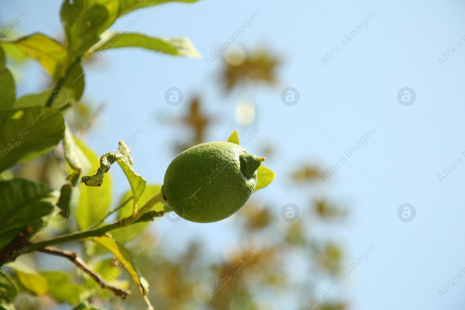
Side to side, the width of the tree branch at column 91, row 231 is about 0.4 centimeters.
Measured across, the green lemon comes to 4.8 centimeters.
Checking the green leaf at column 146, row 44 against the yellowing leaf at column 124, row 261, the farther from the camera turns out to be the green leaf.
